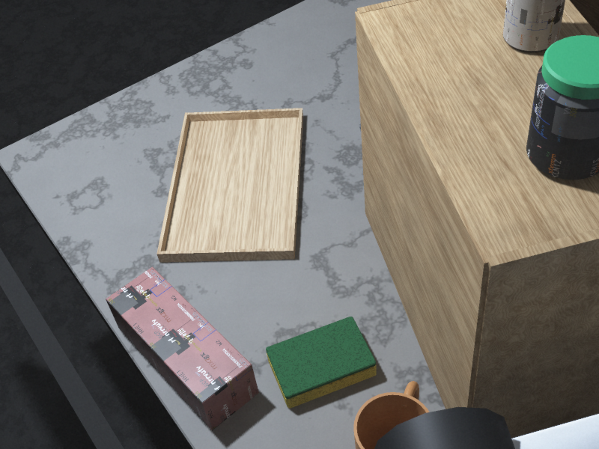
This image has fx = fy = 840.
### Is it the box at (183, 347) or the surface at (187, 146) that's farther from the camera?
The surface at (187, 146).

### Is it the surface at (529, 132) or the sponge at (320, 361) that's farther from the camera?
The sponge at (320, 361).

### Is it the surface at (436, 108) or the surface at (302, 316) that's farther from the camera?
The surface at (302, 316).

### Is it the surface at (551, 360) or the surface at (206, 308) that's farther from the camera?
The surface at (206, 308).

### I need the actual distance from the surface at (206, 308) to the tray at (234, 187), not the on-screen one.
Roughly 8.0 inches.

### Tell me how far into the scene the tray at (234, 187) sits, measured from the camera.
Roughly 45.7 inches.

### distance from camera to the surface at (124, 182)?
Roughly 46.9 inches.

